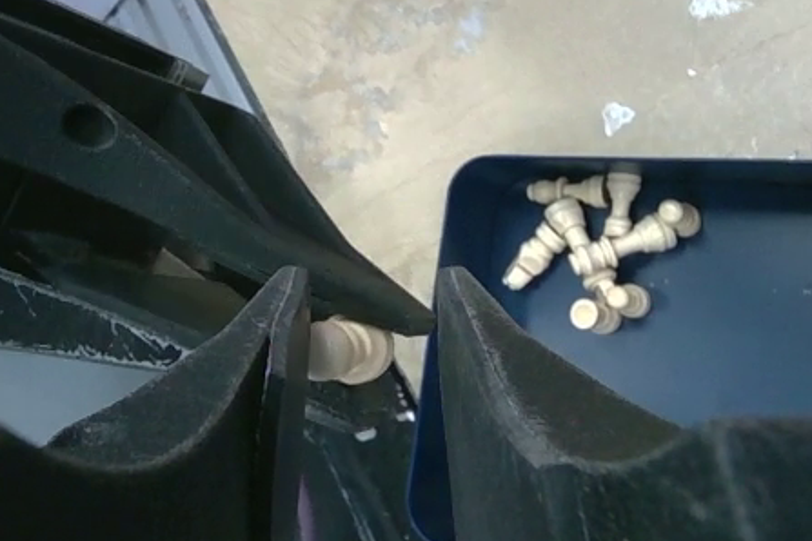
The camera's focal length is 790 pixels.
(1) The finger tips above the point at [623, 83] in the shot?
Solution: no
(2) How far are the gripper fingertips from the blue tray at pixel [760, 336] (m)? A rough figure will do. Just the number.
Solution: 0.26
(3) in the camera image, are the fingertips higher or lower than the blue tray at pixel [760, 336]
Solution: higher
